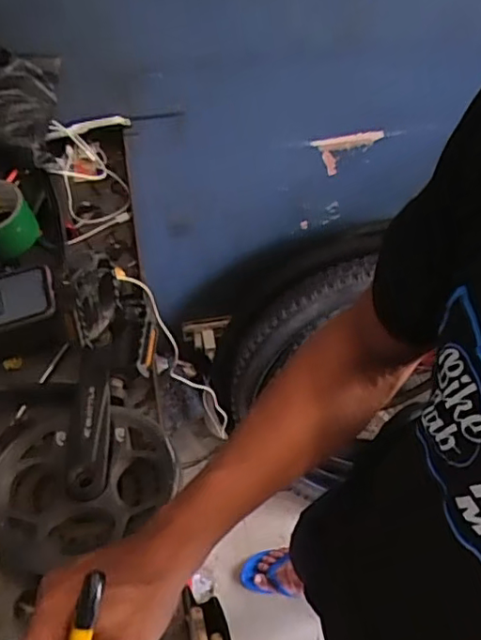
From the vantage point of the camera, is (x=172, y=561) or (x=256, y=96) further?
(x=256, y=96)

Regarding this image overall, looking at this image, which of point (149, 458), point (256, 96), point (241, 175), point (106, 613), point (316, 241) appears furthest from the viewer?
point (316, 241)

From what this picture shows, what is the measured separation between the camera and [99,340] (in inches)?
25.84

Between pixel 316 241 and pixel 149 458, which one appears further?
pixel 316 241

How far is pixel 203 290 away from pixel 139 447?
699 millimetres

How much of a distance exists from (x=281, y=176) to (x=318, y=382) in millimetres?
717

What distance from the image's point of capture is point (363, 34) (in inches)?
35.51

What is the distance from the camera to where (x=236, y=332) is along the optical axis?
1.31m

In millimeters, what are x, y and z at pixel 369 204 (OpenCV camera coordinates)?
(263, -232, 1178)

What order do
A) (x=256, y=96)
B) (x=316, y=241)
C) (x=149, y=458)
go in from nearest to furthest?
(x=149, y=458) → (x=256, y=96) → (x=316, y=241)

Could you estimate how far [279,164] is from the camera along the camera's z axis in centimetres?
104.9

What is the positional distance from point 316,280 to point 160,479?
673mm

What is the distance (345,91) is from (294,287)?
0.37 m

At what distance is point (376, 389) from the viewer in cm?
46.2

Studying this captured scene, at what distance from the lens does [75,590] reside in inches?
14.48

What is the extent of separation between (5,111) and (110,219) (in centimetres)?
17.4

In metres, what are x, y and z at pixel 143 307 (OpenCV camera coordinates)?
(-0.112, -0.013, 0.692)

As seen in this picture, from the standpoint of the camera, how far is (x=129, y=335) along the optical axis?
0.68m

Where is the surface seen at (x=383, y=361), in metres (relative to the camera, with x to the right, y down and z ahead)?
(0.115, 0.034, 0.457)

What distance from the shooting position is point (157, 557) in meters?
0.39

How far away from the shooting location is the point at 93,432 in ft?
1.93

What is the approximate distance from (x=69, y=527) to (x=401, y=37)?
86.2 cm
